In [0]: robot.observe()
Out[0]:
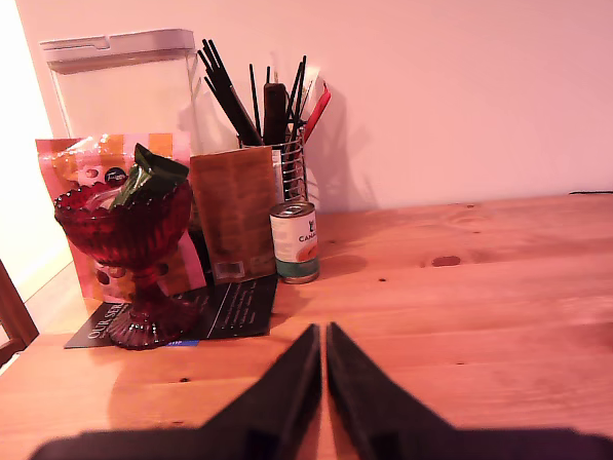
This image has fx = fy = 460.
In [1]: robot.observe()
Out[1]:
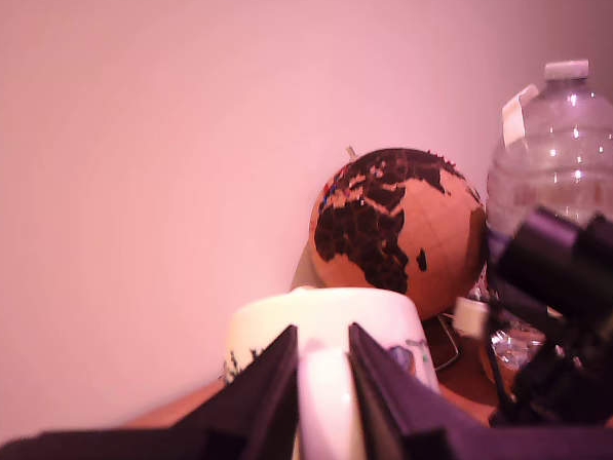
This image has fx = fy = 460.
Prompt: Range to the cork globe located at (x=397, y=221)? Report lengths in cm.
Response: 54.0 centimeters

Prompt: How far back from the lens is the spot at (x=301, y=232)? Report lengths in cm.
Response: 68.1 centimeters

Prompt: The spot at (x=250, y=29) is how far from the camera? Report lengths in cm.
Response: 57.6 centimeters

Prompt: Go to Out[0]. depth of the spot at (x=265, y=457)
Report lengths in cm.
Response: 6.5 centimeters

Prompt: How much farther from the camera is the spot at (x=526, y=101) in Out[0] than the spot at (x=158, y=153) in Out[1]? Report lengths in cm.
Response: 14.6 centimeters

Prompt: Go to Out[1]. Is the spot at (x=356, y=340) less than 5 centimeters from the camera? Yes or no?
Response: no

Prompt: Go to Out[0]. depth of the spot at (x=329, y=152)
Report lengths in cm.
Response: 75.7 centimeters

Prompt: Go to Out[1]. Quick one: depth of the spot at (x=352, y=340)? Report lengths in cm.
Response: 12.0 centimeters

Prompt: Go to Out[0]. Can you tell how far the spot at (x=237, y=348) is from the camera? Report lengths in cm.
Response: 44.8 centimeters

